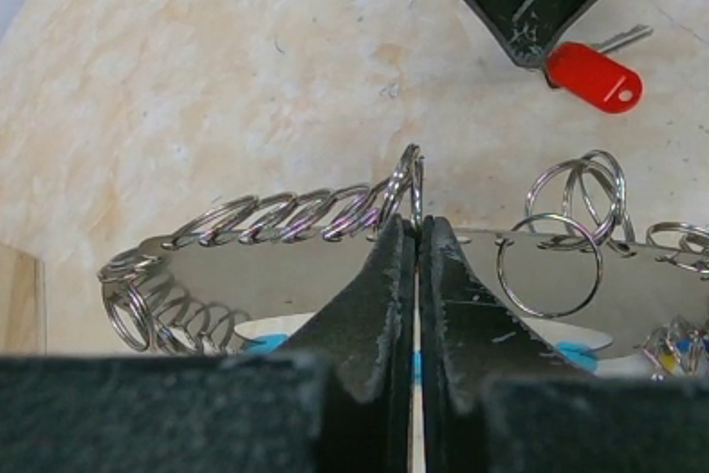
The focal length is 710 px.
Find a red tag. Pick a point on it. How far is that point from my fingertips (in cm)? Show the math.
Where the fingertips would meet: pixel (421, 236), depth ≈ 14.9 cm
Red tag: pixel (578, 67), depth ≈ 32.1 cm
Forward = object depth - fingertip depth = 32.1 - 14.9 = 17.2 cm
Right of the fingertips ≈ 7.2 cm
Down from the fingertips ≈ -5.4 cm
Straight-line distance = √(forward² + right² + down²) = √(17.2² + 7.2² + (-5.4)²) = 19.4 cm
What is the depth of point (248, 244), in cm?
15.5
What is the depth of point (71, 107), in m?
0.516
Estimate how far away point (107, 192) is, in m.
0.447
